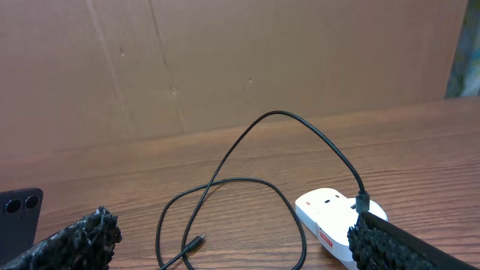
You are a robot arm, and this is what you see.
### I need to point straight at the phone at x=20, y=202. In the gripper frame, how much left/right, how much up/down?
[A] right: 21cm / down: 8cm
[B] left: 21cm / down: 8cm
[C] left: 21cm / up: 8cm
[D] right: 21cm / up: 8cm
B

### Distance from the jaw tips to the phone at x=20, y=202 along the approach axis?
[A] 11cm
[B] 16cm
A

